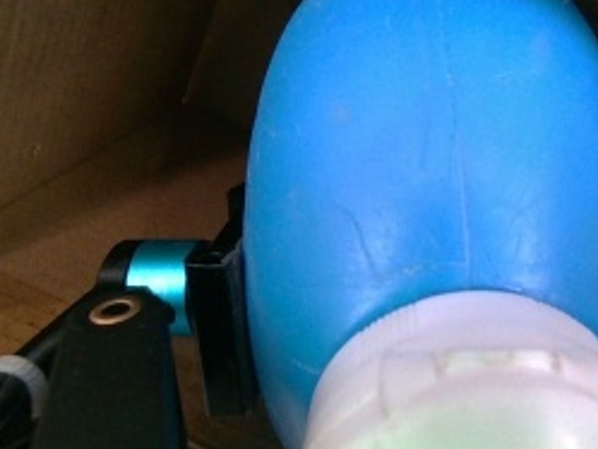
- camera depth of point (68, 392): 64mm
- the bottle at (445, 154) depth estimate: 68mm
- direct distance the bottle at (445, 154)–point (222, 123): 166mm
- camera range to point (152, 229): 139mm
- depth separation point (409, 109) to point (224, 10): 140mm
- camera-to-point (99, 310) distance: 77mm
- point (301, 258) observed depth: 75mm
